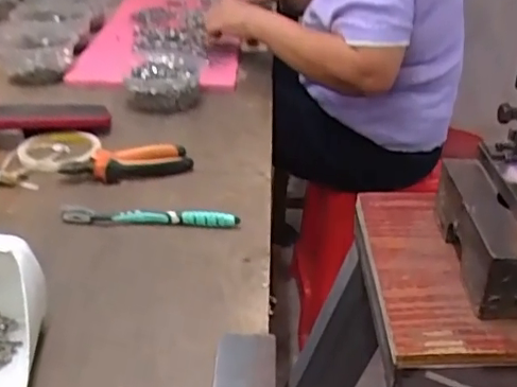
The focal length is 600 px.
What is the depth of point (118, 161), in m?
0.731
